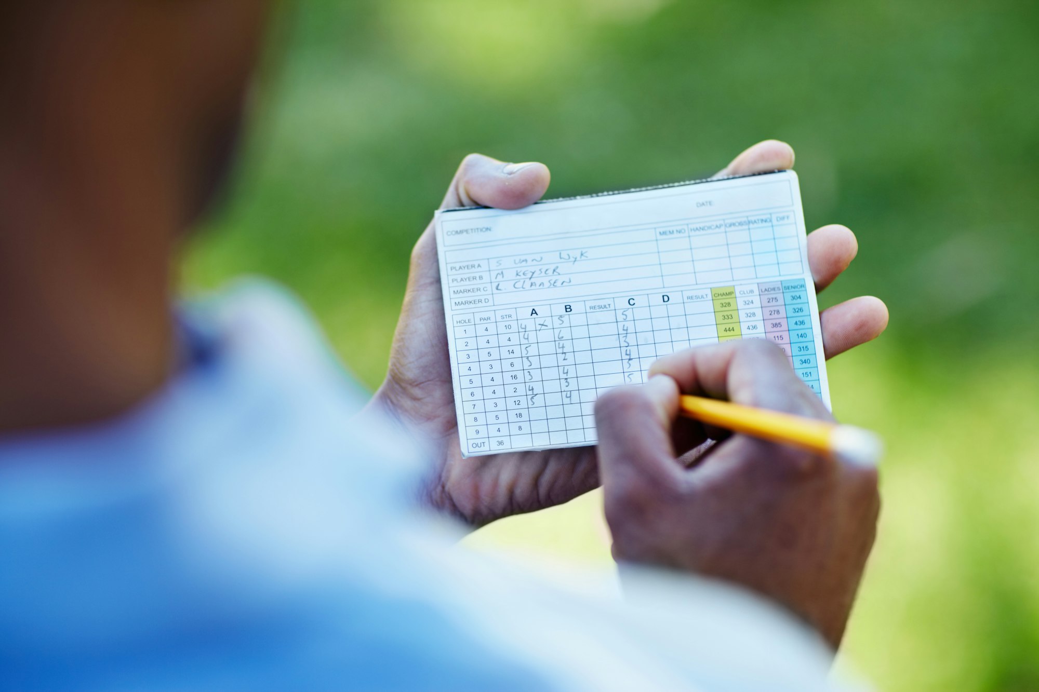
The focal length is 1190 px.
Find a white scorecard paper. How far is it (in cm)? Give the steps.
Location: (614, 299)
Edge pixels: (452, 346), (804, 240)
Apparent span = sqrt((804 - 452)^2 + (346 - 240)^2) = 368 px
Physical span: about 15.1 cm
Depth = focal length * physical span / apparent span = 1190 * 15.1 / 368 = 48.8 cm
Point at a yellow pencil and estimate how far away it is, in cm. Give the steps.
Location: (787, 429)
Edge pixels: (681, 404), (881, 452)
Apparent span = sqrt((881 - 681)^2 + (452 - 404)^2) = 206 px
Physical span: about 6.3 cm
Depth = focal length * physical span / apparent span = 1190 * 6.3 / 206 = 36.4 cm
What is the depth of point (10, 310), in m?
0.256
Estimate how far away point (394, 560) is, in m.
0.279
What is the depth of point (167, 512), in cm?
26.3
